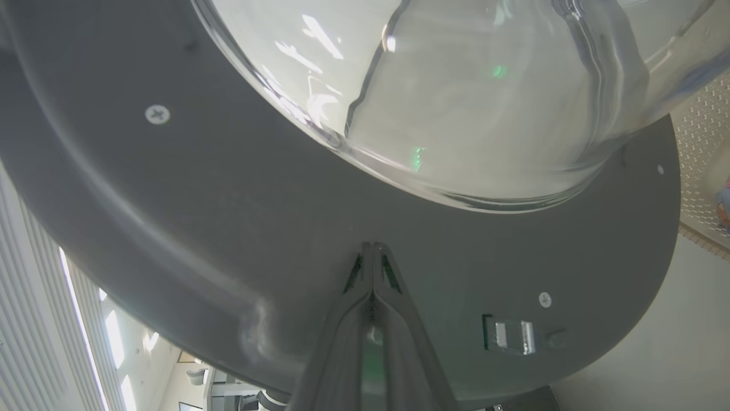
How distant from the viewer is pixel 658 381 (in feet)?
1.15

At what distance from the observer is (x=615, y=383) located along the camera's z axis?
0.40 metres

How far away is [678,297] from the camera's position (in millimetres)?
353

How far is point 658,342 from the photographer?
0.36m

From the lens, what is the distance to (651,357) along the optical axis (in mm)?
365

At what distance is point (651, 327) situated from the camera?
0.37 meters
